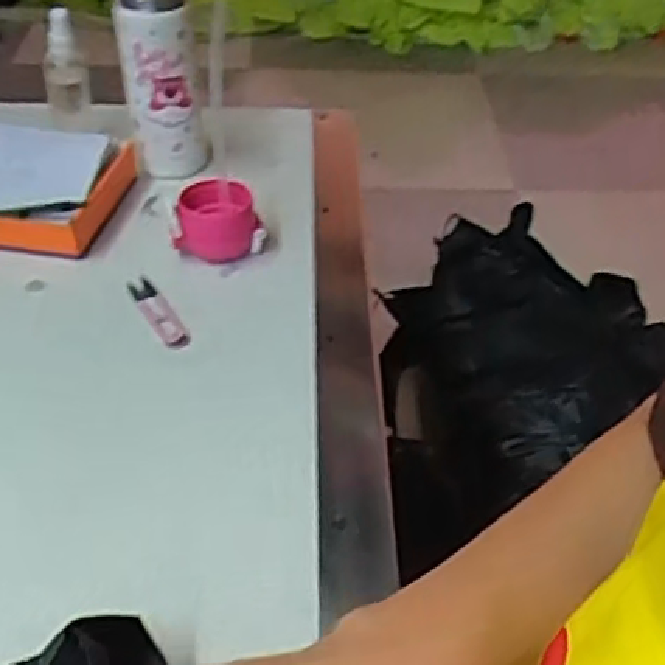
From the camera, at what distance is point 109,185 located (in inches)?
33.62

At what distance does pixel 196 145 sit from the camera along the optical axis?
0.93 metres

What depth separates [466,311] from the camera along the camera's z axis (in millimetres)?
1321

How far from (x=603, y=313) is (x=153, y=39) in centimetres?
82.3

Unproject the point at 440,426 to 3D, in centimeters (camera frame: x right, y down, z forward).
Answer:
(15.4, 13.4, 127.1)

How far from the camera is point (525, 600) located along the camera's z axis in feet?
1.04

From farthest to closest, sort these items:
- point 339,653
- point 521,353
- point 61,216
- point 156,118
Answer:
point 521,353 > point 156,118 > point 61,216 > point 339,653

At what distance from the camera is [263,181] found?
97.9 cm

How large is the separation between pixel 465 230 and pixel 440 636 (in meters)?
1.18

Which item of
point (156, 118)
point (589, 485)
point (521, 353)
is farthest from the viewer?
point (521, 353)

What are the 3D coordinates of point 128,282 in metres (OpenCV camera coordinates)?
(-0.173, -0.041, 0.790)

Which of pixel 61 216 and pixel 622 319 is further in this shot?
pixel 622 319

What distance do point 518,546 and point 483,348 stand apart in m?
0.96

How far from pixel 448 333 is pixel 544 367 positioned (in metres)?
0.15

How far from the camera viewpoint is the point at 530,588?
0.32m

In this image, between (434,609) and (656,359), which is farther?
(656,359)

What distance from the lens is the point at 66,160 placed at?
0.94 metres

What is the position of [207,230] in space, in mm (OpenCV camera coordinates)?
(-104, -84, 781)

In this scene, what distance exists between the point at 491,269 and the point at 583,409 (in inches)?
10.01

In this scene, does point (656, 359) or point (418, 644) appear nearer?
point (418, 644)

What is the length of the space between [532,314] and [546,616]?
3.439ft

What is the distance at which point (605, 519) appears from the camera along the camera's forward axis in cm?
35.1

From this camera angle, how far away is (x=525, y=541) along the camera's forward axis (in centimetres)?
35.5
